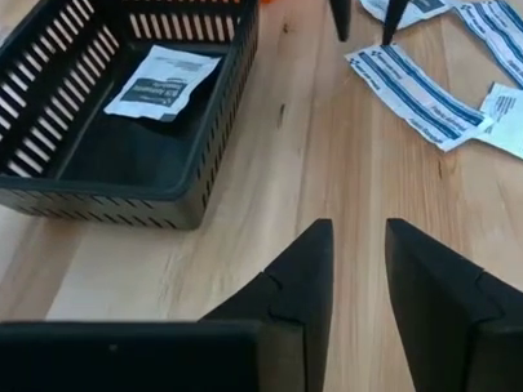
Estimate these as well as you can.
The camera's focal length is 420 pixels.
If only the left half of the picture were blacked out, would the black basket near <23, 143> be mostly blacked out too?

yes

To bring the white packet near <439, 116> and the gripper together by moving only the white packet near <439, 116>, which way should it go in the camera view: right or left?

left

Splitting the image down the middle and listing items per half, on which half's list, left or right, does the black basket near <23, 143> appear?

left

